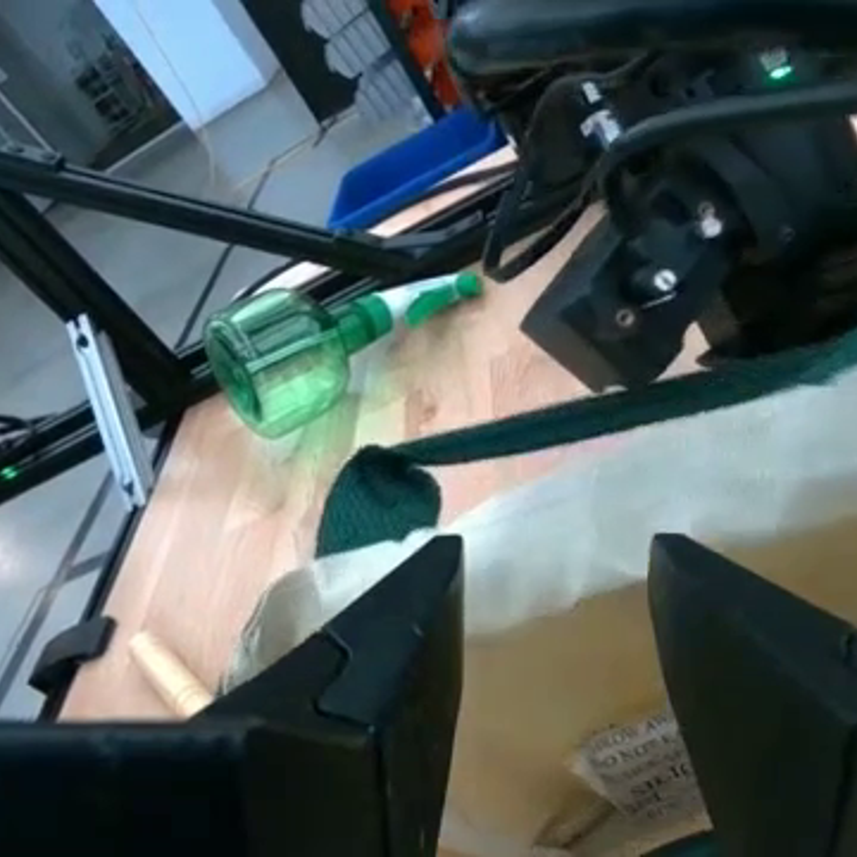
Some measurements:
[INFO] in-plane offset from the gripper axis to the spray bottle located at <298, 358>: Left 12.4 centimeters, down 6.7 centimeters.
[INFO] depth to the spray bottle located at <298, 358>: 47.7 centimeters.
